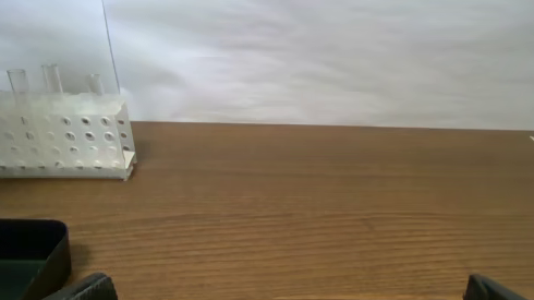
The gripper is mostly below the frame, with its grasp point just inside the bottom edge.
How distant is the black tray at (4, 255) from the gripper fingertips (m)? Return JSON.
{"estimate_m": 0.340}
